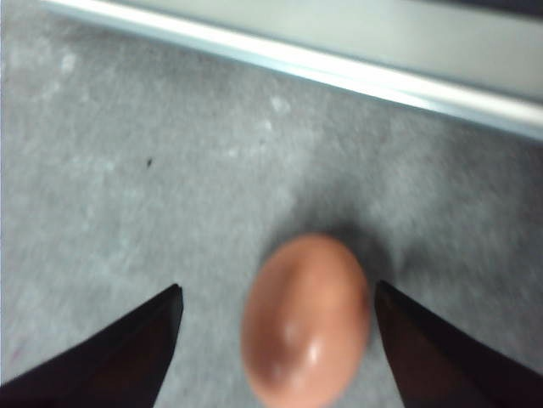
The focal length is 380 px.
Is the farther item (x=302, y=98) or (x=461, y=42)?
(x=302, y=98)

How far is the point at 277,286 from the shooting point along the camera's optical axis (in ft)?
0.421

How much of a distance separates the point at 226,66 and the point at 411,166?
99mm

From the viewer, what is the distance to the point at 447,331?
8.9 cm

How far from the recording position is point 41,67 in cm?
21.5

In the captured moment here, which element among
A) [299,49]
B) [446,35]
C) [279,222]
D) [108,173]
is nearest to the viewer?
[446,35]

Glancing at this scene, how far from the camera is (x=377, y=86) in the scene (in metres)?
0.134

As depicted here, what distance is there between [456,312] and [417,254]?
0.080 feet

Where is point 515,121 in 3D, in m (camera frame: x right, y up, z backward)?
(0.075, 0.026, -0.121)

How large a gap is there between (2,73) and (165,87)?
0.110 meters

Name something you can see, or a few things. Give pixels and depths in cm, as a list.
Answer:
- egg [305,319]: 12.0 cm

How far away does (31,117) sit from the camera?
210 millimetres

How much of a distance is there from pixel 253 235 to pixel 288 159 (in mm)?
37

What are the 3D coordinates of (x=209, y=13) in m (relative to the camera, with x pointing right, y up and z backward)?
(-0.026, 0.072, -0.146)

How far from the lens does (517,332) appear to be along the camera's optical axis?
0.135 m

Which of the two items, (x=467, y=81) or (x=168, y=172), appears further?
(x=168, y=172)

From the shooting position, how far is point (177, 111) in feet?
0.615

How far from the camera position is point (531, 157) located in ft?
0.475
